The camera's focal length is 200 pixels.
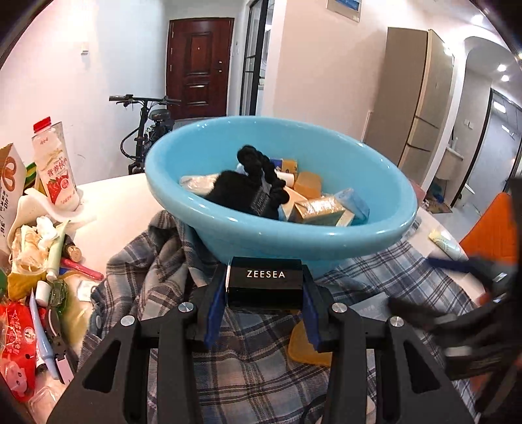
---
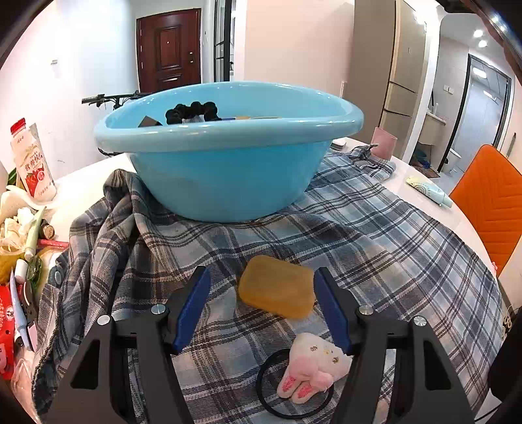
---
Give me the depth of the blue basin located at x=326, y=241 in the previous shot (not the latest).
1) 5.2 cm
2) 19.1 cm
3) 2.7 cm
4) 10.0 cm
4
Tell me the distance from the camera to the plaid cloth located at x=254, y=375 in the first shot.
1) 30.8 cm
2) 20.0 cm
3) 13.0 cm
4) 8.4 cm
3
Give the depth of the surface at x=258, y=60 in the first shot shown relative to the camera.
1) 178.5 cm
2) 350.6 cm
1
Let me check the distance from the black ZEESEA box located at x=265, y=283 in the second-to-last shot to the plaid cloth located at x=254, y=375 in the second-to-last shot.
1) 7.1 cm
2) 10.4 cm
2
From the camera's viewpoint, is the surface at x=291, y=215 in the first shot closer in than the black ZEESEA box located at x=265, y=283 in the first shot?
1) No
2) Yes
1
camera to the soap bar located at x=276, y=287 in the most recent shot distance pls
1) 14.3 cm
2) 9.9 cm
1
